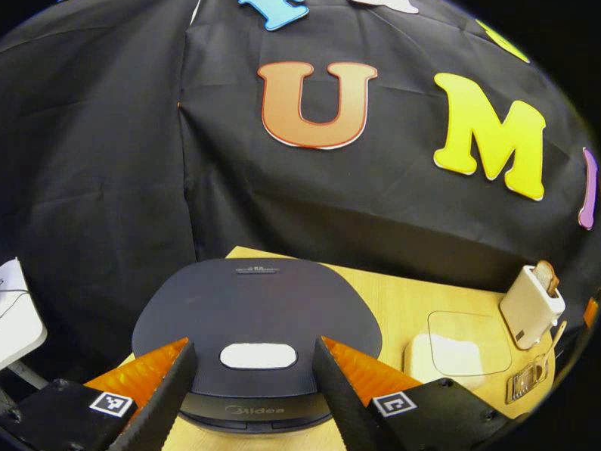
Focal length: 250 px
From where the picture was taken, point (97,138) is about 0.469 m away.
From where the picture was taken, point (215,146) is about 0.658 m away.
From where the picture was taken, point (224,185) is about 0.707 m away.
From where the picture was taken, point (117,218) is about 0.584 m away.
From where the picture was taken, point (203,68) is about 0.582 m away.
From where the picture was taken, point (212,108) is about 0.622 m away.
